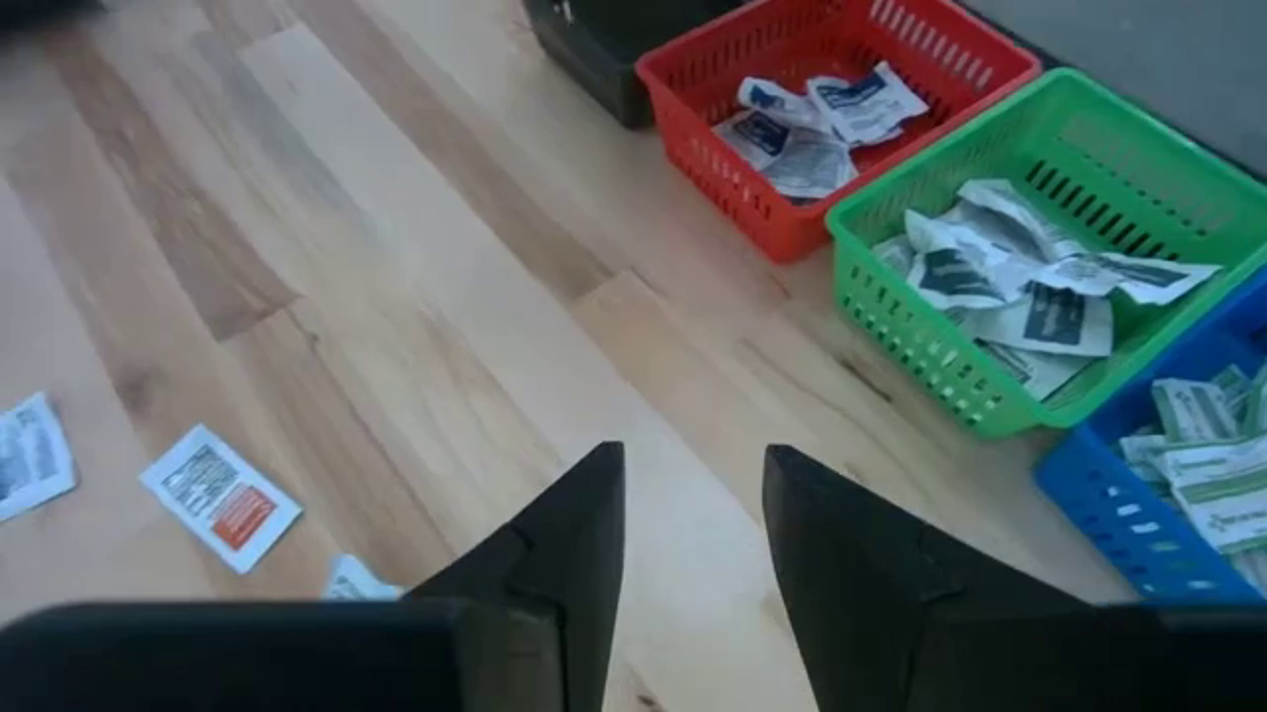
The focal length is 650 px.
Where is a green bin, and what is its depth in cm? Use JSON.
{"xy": [1119, 178], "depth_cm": 28.8}
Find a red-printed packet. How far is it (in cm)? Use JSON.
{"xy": [226, 503], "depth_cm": 25.0}
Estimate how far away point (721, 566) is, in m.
0.24
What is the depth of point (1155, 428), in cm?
25.7
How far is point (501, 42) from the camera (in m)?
0.38
